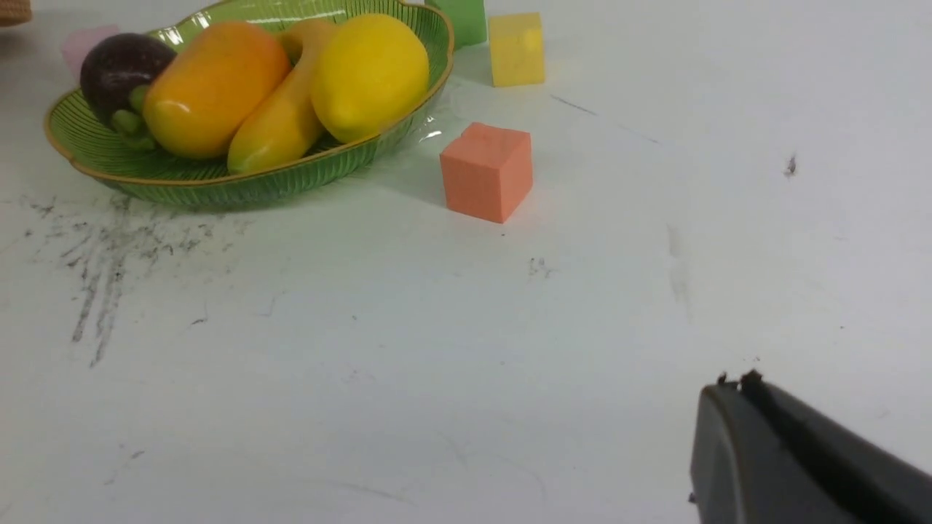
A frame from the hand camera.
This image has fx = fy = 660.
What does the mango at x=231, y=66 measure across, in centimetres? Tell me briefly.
Width-wise, the mango at x=231, y=66 comes in at 5.2 cm.

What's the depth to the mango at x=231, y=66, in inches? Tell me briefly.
From where the picture was taken, the mango at x=231, y=66 is about 14.9 in away.

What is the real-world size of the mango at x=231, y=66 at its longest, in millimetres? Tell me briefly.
The longest visible dimension of the mango at x=231, y=66 is 95 mm.

